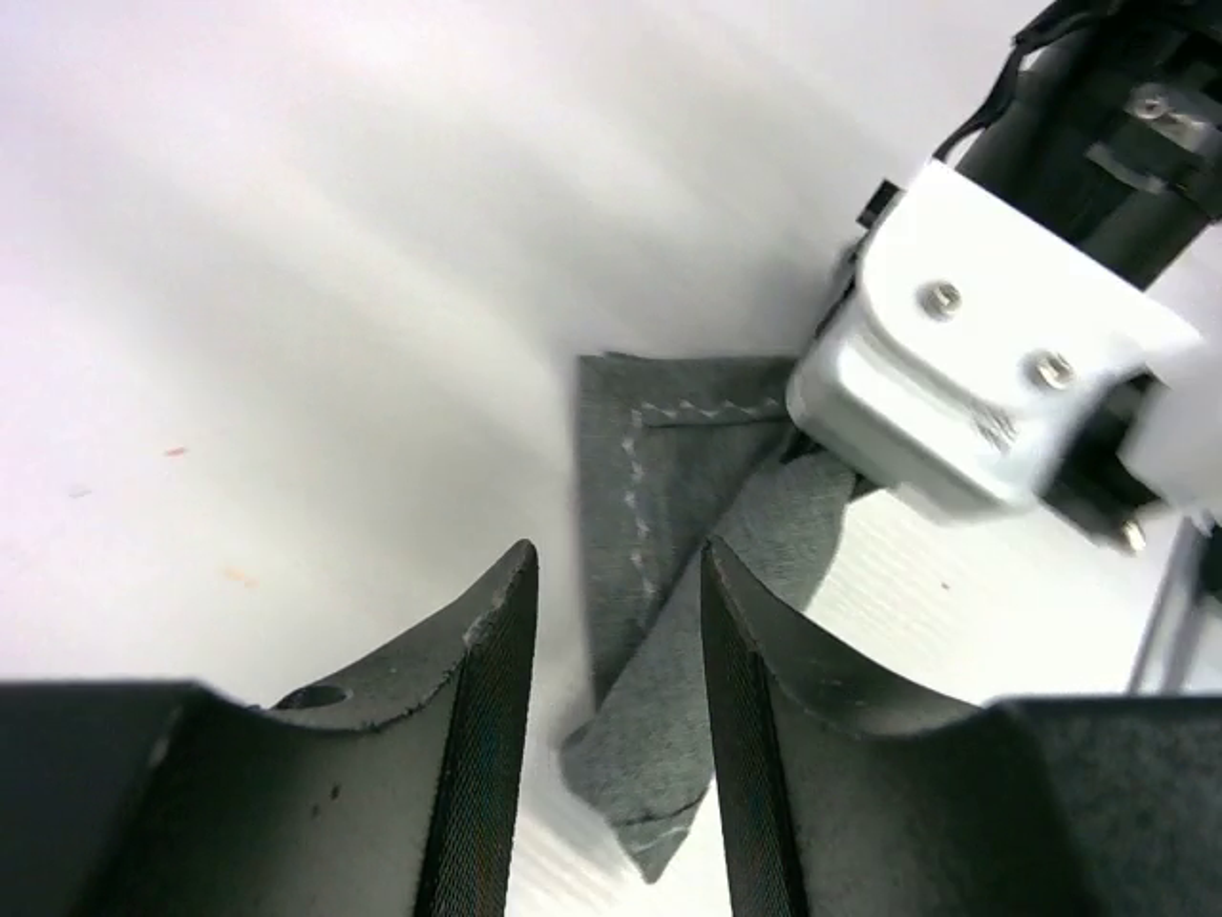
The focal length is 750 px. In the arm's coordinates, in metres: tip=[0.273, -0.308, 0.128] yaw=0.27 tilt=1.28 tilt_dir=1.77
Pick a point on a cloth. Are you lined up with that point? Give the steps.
Cloth: at (680, 438)
Where the gripper would land, going straight down: (537, 644)
Gap right in the picture ≈ 0.052 m
Gap up in the picture ≈ 0.079 m
Picture right, in the arm's axes = (cos(yaw), sin(yaw)) = (cos(0.27), sin(0.27)) = (0.964, 0.267)
Picture up, in the arm's axes = (-sin(yaw), cos(yaw)) = (-0.267, 0.964)
Move = gap right × picture right + gap up × picture up = 0.052 × (0.964, 0.267) + 0.079 × (-0.267, 0.964) = (0.029, 0.090) m
Goal = tip + move = (0.273, -0.308) + (0.029, 0.090) = (0.302, -0.218) m
Distance to move = √(0.029² + 0.090²) = 0.095 m
Lined up (within 0.02 m)? 0.095 ≥ 0.02, so no
